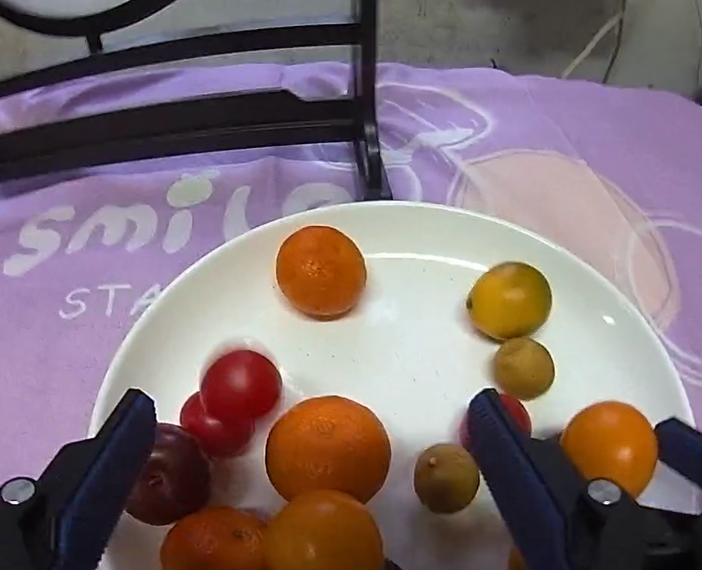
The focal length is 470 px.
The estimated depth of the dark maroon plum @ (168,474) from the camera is 14.0 centimeters.
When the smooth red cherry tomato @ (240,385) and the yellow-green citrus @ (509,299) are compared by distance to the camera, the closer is the smooth red cherry tomato.
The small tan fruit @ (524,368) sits 19.3 centimeters from the camera.
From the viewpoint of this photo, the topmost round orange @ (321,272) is 21.6 centimeters away.
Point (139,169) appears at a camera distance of 31.8 centimeters.
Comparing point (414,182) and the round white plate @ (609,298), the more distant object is point (414,182).
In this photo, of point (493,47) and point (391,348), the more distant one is point (493,47).
